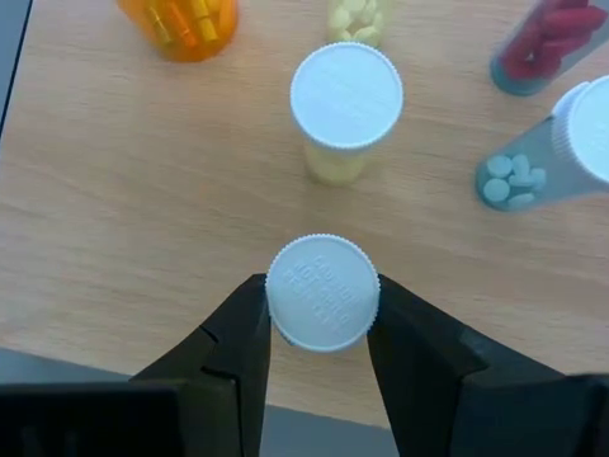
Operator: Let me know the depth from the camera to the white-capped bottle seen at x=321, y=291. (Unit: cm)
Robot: Roughly 9 centimetres from the viewpoint.
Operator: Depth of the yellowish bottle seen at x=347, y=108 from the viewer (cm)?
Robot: Approximately 10 centimetres.
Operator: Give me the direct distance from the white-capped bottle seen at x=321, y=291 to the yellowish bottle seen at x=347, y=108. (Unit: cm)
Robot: Around 4 centimetres, point to point.
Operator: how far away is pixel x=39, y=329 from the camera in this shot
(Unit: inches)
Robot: Close to 6 inches.
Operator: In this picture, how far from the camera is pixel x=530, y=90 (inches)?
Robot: I'd say 6 inches.
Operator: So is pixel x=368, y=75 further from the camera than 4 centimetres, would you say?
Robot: yes
